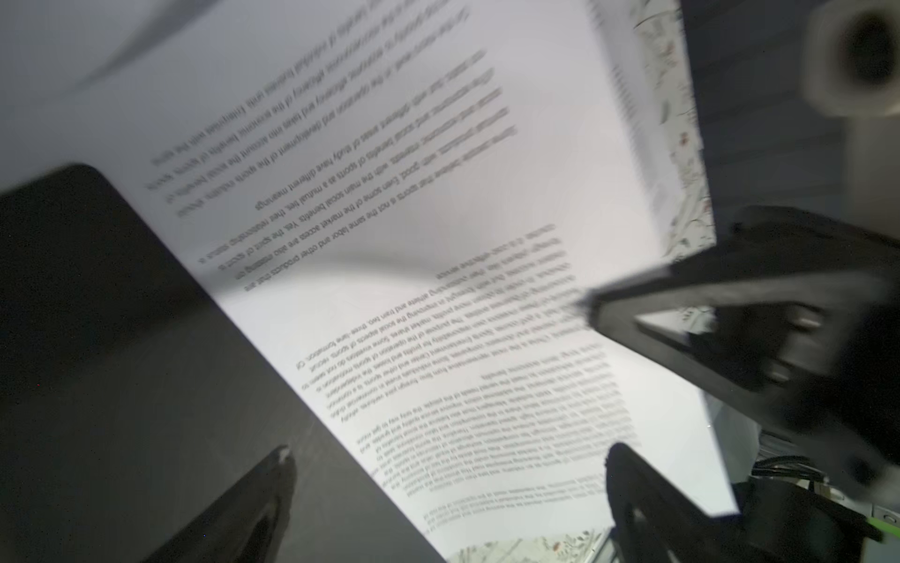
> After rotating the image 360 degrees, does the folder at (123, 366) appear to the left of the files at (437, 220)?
yes
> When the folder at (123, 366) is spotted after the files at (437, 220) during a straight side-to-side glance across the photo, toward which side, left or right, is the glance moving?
left
